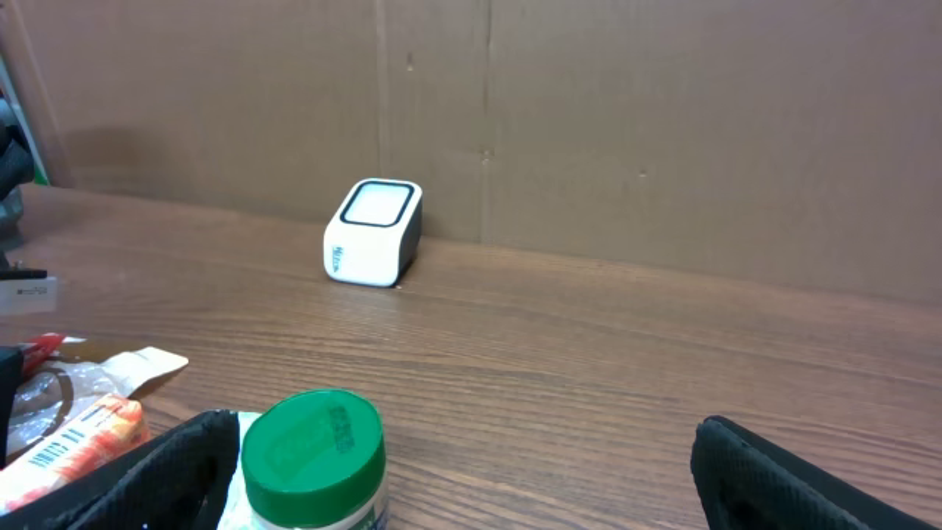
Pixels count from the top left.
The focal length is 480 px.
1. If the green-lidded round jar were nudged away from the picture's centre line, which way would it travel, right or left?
left
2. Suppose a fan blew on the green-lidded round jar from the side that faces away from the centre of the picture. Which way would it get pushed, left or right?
right
